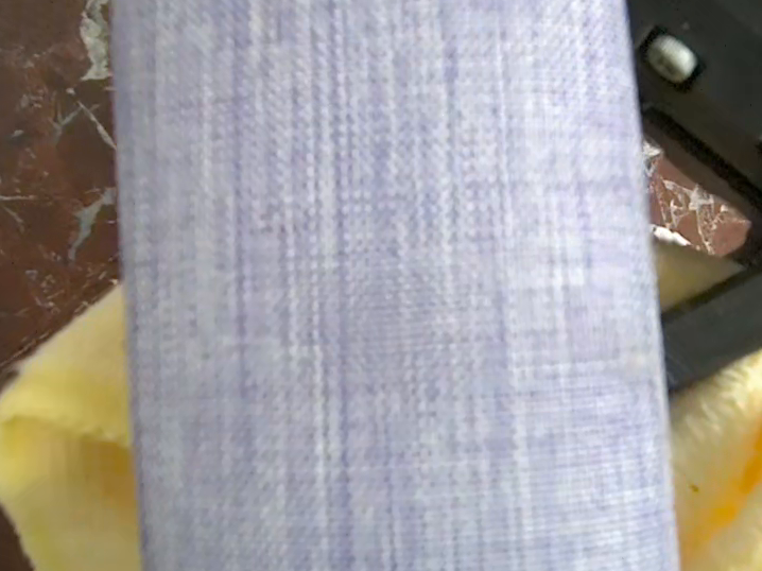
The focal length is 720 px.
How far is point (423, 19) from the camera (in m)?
0.07
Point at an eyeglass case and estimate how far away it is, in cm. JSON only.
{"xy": [396, 253], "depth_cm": 6.7}
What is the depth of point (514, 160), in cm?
6.9
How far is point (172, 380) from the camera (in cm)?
7.0
